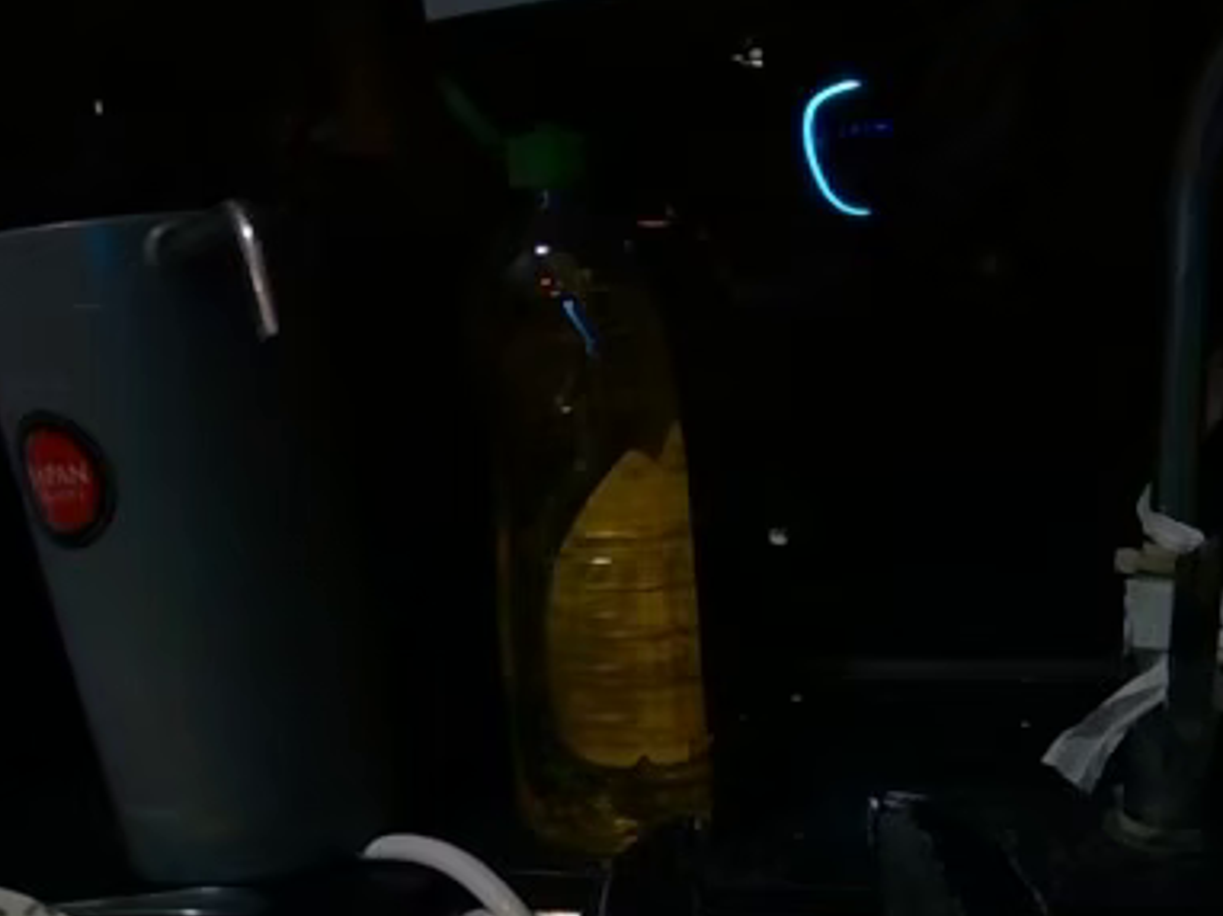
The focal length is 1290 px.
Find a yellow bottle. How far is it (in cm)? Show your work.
Pixel: (593, 466)
Edge pixels: (500, 497), (685, 482)
Apparent span = √((685 - 500)² + (497 - 482)²) = 186 px
Actual span ≈ 7.0 cm
Distance = focal length × actual span / apparent span = 1290 × 7.0 / 186 = 48.5 cm
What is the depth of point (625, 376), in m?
0.443
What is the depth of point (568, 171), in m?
0.434
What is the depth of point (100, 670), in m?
0.461
